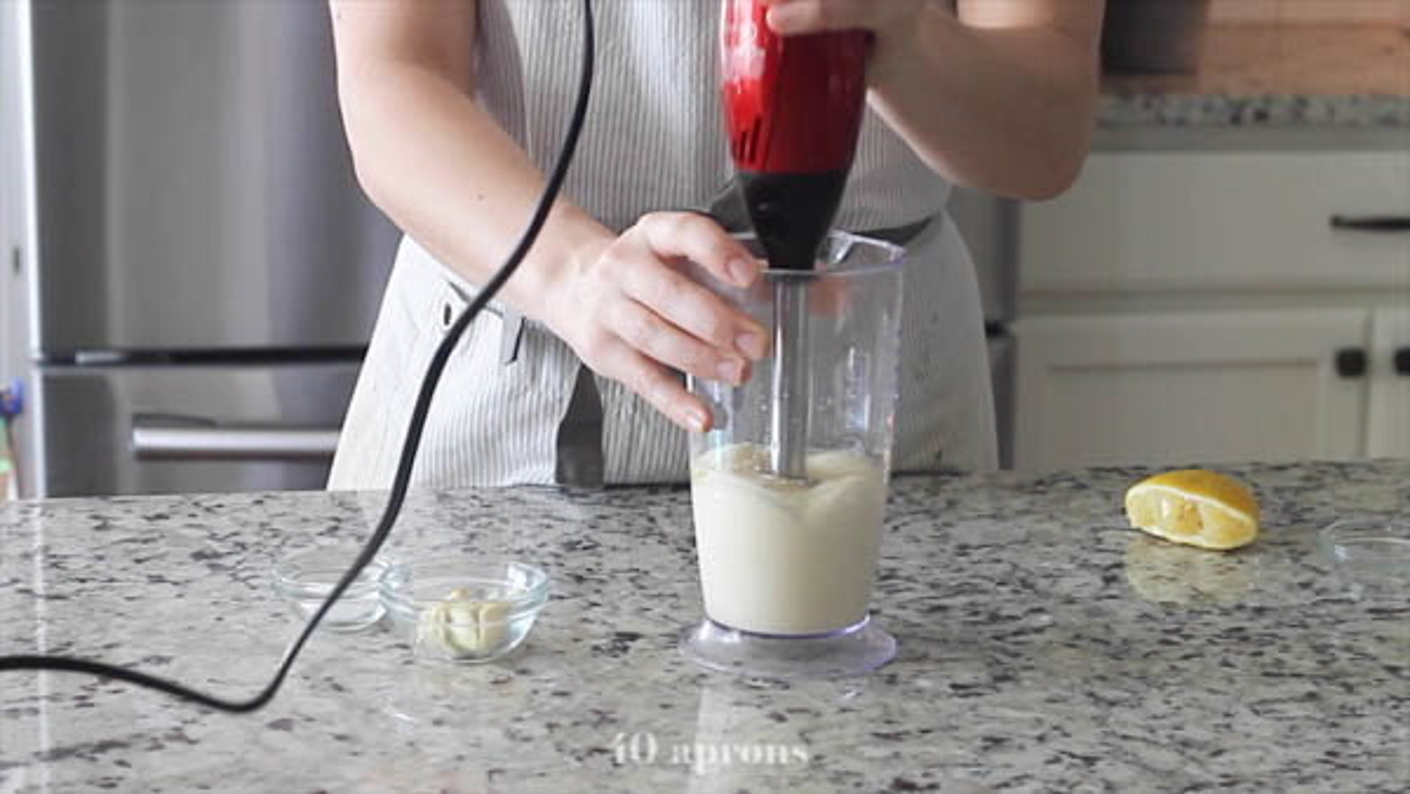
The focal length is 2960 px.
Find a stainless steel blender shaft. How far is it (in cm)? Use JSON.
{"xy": [790, 381], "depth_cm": 118.0}
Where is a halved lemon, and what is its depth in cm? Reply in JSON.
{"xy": [1194, 508], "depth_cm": 133.4}
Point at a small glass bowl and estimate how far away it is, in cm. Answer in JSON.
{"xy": [464, 607], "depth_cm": 117.7}
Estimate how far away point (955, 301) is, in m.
1.660
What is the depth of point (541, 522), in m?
1.383
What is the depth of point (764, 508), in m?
1.182
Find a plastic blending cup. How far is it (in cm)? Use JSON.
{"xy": [818, 515], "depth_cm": 118.3}
